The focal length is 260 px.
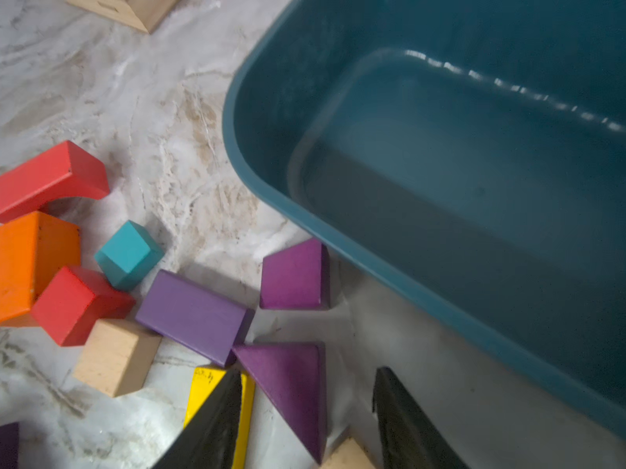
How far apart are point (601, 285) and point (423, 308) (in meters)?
0.119

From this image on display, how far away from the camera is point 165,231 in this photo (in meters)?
0.178

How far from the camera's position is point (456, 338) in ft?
0.445

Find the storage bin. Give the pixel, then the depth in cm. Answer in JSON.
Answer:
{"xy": [260, 133], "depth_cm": 14.1}

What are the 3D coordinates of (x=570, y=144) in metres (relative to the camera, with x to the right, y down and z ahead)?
(0.147, -0.048, 0.152)

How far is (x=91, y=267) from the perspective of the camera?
0.177 metres

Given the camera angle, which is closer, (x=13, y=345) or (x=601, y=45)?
(x=601, y=45)

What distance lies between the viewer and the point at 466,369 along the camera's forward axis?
13.1 cm

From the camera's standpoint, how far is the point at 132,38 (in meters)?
0.244

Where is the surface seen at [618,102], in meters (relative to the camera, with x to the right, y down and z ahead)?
(0.164, -0.066, 0.142)

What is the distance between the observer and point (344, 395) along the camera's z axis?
135 millimetres

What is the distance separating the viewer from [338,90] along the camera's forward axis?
17.6cm

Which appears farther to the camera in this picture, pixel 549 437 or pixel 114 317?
pixel 114 317

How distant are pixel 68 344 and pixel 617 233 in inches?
11.36

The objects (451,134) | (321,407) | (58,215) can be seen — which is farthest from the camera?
(58,215)

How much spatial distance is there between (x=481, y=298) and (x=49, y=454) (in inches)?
9.80

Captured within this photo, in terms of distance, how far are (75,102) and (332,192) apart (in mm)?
247

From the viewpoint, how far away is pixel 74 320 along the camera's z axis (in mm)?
136
